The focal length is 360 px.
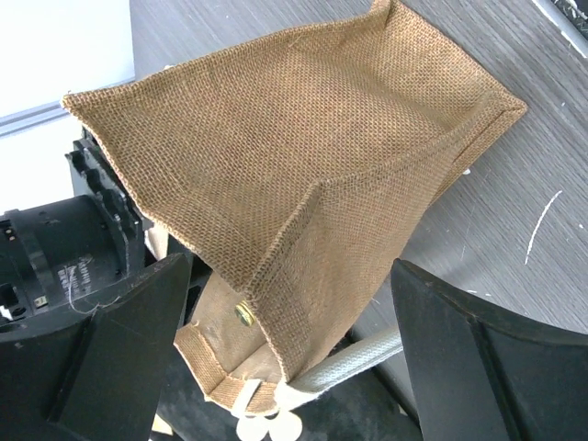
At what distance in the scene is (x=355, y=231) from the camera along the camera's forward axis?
0.209 m

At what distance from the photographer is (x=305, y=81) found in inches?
9.42

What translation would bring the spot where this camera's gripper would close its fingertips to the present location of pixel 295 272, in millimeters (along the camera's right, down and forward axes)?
(3, 8, 28)

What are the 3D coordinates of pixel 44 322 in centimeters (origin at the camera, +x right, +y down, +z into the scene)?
(-5.5, 2.2, 7.8)

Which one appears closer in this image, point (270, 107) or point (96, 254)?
point (96, 254)

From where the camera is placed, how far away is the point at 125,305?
0.094 meters

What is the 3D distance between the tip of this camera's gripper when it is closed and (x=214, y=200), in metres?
0.059

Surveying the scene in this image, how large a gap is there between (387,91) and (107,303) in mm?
232

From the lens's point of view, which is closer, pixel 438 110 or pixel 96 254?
pixel 96 254

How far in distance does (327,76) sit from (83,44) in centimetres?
69.4

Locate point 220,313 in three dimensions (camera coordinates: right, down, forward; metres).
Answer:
(-0.085, 0.104, 0.411)

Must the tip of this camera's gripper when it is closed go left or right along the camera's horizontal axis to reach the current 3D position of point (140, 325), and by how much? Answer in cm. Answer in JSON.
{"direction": "left", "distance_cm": 4.2}

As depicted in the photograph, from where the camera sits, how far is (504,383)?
71 mm

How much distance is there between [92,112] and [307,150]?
117 millimetres

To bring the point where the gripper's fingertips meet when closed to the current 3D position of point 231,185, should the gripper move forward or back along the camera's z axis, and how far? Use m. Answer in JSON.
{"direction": "forward", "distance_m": 0.045}

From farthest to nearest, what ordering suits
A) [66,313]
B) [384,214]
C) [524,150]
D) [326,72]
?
1. [524,150]
2. [326,72]
3. [384,214]
4. [66,313]

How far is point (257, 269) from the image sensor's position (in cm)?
15.9

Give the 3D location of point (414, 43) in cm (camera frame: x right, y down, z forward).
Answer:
(9.4, -13.9, 27.7)

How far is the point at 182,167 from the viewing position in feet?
0.627

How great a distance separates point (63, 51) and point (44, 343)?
834mm

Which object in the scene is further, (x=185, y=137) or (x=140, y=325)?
(x=185, y=137)

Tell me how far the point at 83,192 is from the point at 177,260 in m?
0.110

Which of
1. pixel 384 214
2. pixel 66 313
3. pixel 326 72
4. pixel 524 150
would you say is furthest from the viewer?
pixel 524 150

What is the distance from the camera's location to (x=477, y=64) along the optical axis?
261 mm

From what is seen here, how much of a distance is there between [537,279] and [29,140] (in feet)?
3.116

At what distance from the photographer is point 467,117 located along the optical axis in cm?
24.9

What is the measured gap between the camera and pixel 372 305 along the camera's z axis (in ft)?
1.775
